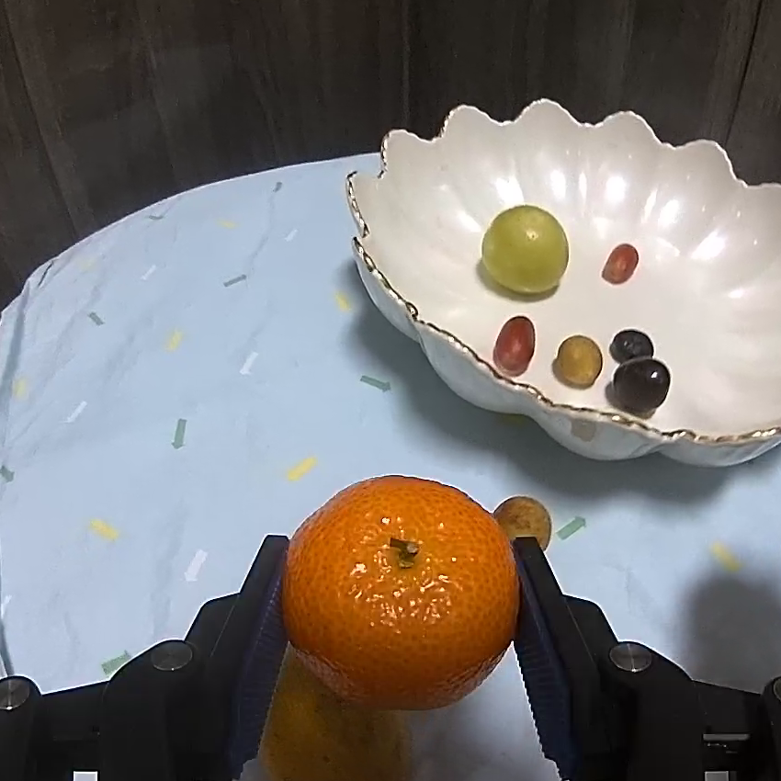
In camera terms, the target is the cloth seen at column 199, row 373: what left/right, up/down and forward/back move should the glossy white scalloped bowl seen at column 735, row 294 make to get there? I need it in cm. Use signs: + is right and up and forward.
-31.1, -5.3, -2.5
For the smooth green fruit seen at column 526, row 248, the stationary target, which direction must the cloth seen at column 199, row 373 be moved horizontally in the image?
right
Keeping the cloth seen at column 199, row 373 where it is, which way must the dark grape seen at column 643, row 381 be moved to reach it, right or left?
left
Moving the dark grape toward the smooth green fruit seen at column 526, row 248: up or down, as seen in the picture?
up
